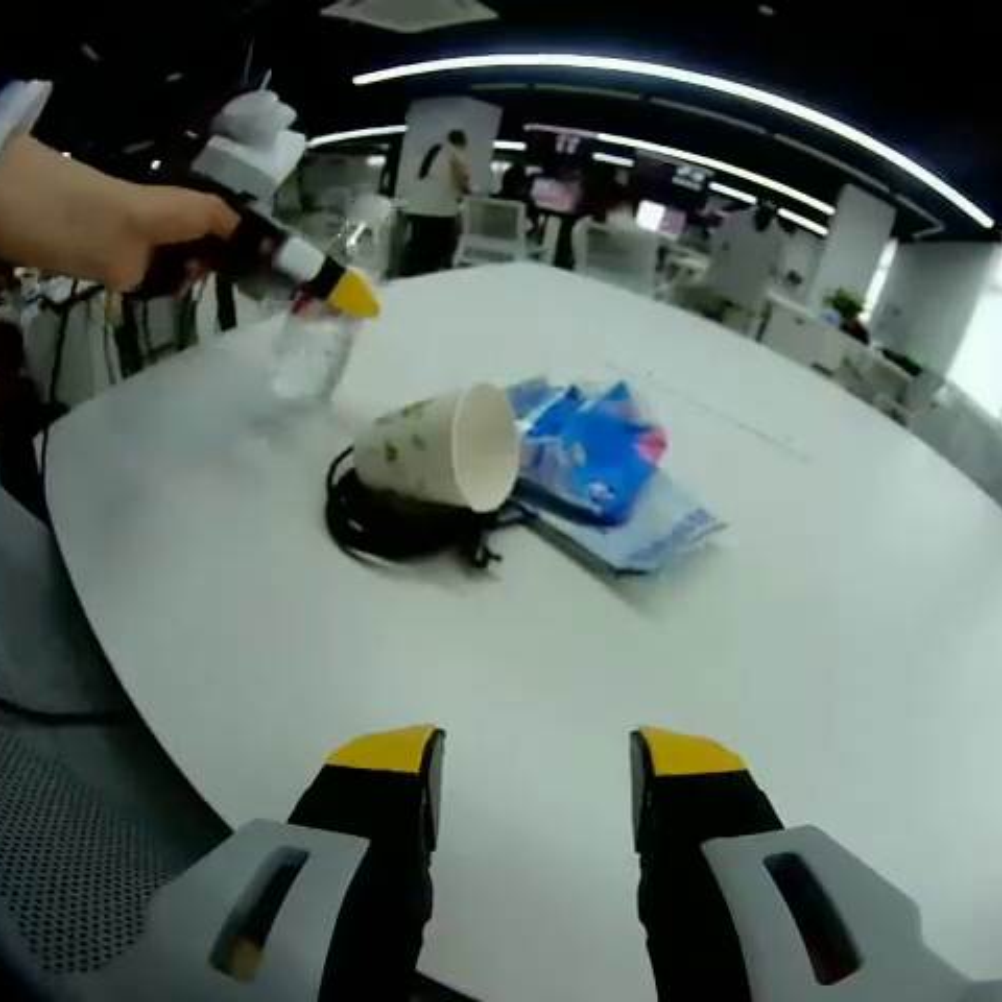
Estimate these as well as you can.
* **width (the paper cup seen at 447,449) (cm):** 5.6
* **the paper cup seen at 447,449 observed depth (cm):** 21.7
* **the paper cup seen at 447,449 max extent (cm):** 9.6
